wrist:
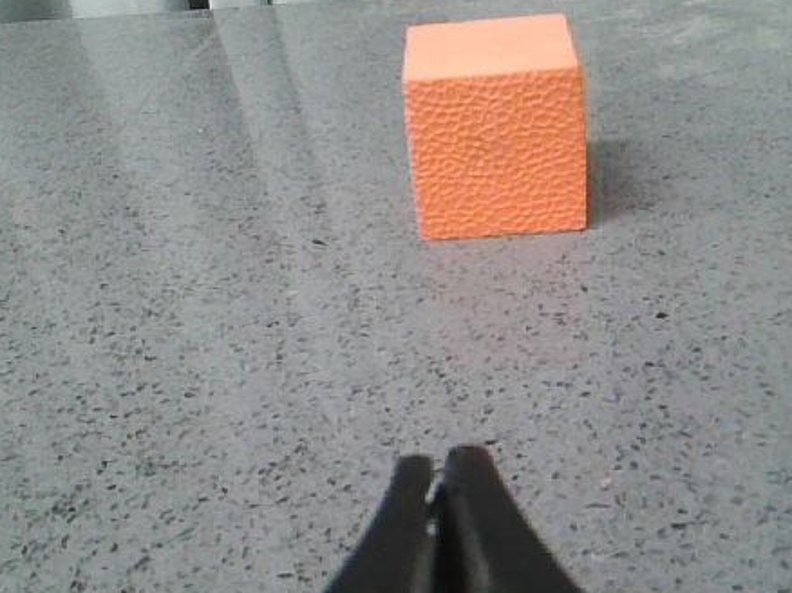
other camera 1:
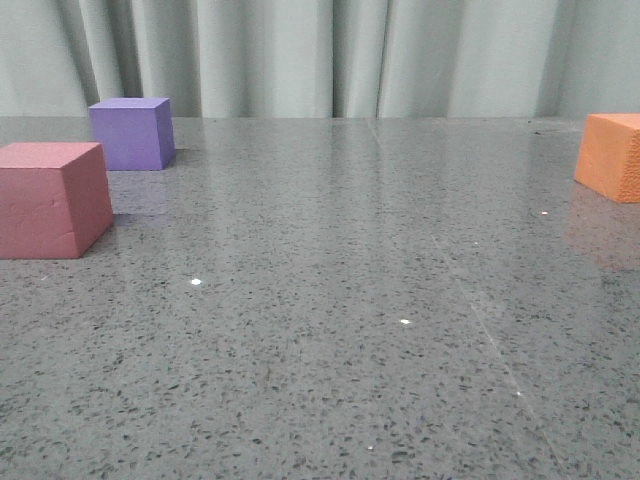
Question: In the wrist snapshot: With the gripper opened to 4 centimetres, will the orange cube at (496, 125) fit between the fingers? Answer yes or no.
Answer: no

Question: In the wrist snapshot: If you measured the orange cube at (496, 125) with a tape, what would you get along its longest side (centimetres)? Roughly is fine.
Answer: 8 centimetres

